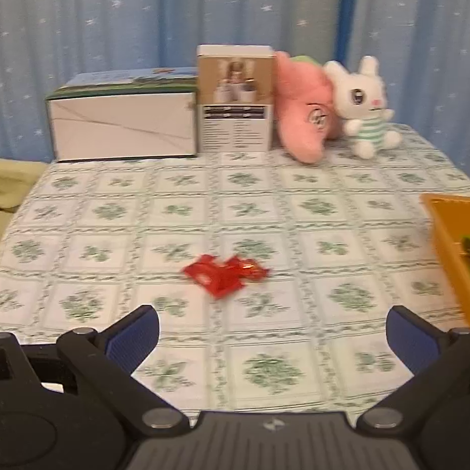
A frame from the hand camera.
Prompt: Not the length, the width: how wide is the pink plush seen at (303,88)?
[A] 109 mm [B] 183 mm
Response: A

Prompt: How far from the camera would you say the pink plush seen at (303,88) is?
[A] 1403 mm [B] 317 mm [C] 667 mm [D] 151 mm
Response: C

Prompt: Depth of the small carton seen at (236,75) from the viewer?
[A] 613 mm [B] 1140 mm
Response: A

